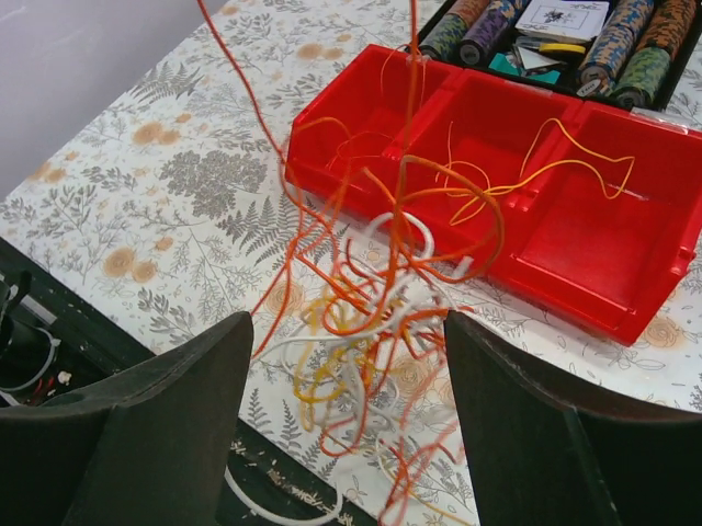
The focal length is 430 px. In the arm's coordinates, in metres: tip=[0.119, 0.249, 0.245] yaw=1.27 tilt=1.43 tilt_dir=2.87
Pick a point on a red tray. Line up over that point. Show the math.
Red tray: pixel (598, 260)
Going straight down, the gripper lands at: (408, 443)
Error right in the image ≈ 0.183 m
Error up in the image ≈ 0.150 m
Image right, in the arm's axes = (cos(yaw), sin(yaw)) = (cos(1.27), sin(1.27)) = (0.296, 0.955)
Image up, in the arm's axes = (-sin(yaw), cos(yaw)) = (-0.955, 0.296)
Move = error right · image right + error up · image up = 0.183 · (0.296, 0.955) + 0.150 · (-0.955, 0.296) = (-0.089, 0.219) m
Goal = tip + move = (0.119, 0.249) + (-0.089, 0.219) = (0.030, 0.468) m
Length of the move = √((-0.089)² + 0.219²) = 0.236 m
Lined up already (within 0.02 m)? 0.236 ≥ 0.02, so no
